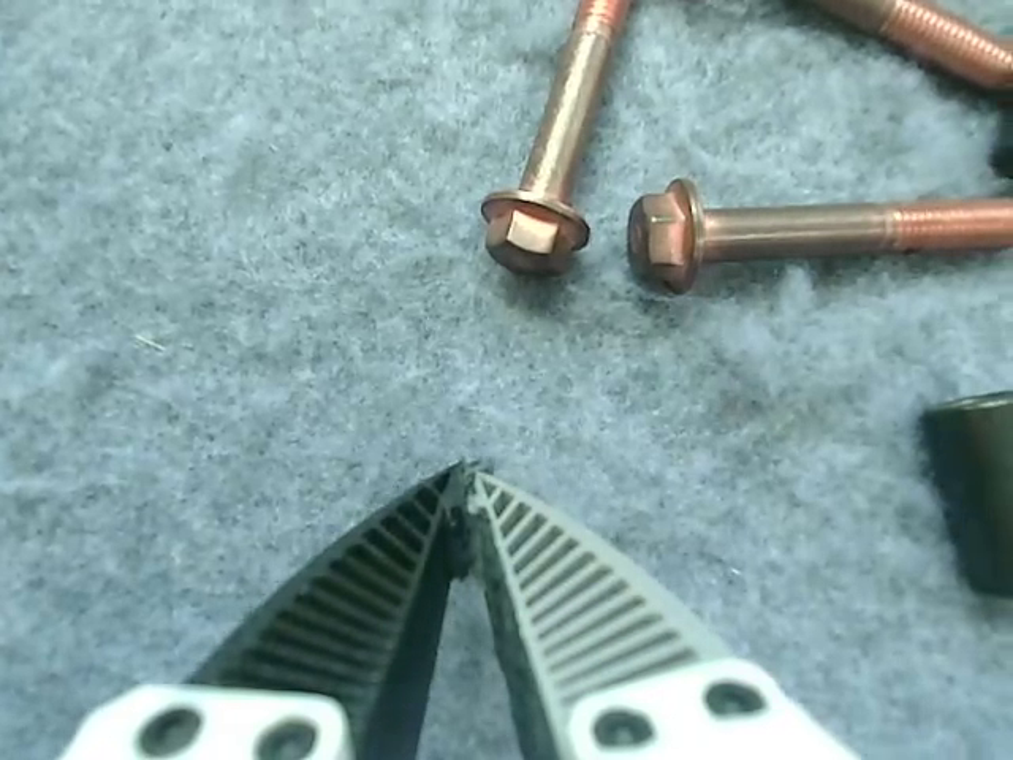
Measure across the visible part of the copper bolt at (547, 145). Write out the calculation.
Actual size: about 4.4 cm
Edge pixels: (526, 272), (565, 46)
Size in the image = sqrt((565 - 526)^2 + (272 - 46)^2) = 229 px
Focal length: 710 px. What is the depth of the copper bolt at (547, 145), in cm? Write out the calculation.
Distance from the camera = focal length * actual size / size in the image = 710 * 4.4 / 229 = 13.6 cm
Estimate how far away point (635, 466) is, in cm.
13.6
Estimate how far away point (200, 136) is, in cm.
14.2
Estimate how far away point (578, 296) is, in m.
0.139
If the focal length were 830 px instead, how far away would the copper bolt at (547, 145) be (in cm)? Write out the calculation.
Distance from the camera = focal length * actual size / size in the image = 830 * 4.4 / 229 = 15.9 cm
